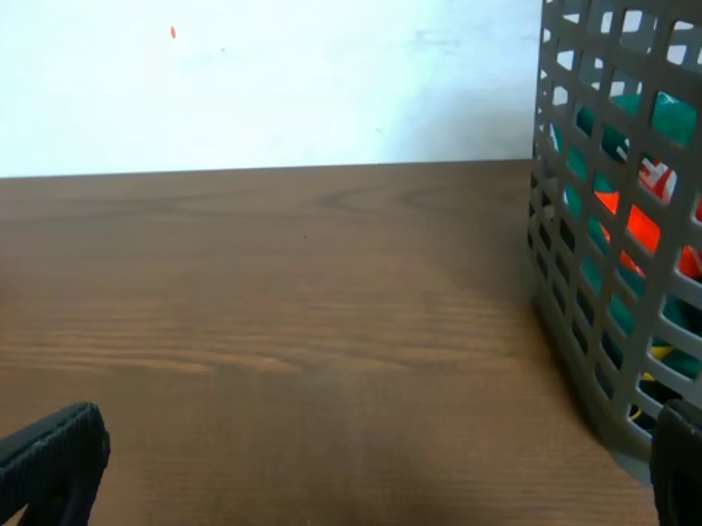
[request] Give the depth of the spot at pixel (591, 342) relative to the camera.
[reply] approx. 10.2 in
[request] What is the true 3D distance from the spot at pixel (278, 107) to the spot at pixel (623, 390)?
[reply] approx. 18.9 in
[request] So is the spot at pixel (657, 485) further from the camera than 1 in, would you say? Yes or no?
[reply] yes
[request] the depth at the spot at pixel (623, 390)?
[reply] approx. 9.1 in
